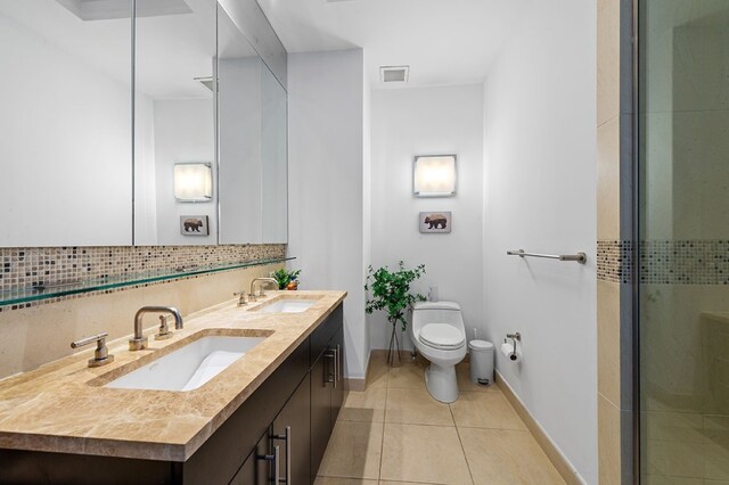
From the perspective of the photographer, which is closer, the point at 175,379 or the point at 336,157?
the point at 175,379

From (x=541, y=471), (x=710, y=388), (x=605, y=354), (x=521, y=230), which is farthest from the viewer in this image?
(x=521, y=230)

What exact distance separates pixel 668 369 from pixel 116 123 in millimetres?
2123

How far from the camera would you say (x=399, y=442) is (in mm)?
1884

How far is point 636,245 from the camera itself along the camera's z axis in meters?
1.20

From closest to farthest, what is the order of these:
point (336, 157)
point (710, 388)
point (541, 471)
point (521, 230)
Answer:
point (710, 388)
point (541, 471)
point (521, 230)
point (336, 157)

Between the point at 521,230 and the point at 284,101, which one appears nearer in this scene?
the point at 521,230

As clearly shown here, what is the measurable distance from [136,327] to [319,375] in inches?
34.2

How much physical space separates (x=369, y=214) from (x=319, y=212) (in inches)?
23.1

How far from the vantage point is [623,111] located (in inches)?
47.4

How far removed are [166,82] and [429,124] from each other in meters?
2.36

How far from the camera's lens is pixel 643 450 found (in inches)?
46.9

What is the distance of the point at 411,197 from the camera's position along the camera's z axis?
10.2 ft

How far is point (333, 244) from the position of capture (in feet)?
8.36

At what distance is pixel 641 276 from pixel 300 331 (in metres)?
1.32

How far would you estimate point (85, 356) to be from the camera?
960 millimetres

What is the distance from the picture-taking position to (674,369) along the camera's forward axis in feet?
3.62

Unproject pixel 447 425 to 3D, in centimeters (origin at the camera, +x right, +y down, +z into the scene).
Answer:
(54, 120, 206)

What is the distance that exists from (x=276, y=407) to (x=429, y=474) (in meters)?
1.10

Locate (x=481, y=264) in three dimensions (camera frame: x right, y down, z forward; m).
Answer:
(1.14, 0.22, 3.07)

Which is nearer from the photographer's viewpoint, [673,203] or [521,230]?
[673,203]

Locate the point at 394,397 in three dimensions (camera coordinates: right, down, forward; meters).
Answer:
(0.23, 1.19, 2.40)

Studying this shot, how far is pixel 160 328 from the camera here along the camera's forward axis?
3.83 ft
